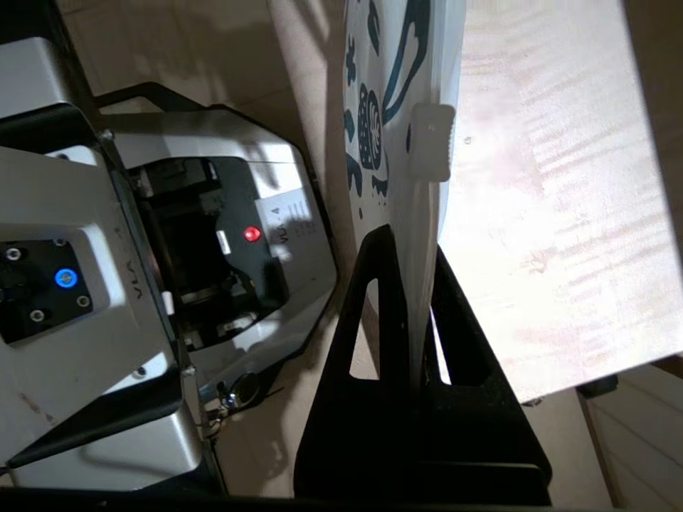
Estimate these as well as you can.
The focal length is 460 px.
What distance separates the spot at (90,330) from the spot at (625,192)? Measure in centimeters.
35.0 cm.
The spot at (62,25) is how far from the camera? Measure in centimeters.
39.2 cm.
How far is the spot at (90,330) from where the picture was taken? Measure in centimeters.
28.7 cm.
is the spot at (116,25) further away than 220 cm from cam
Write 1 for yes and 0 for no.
0
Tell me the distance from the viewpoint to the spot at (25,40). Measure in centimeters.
36.3 cm.
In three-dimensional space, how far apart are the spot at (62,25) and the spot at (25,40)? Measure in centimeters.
4.2 cm.
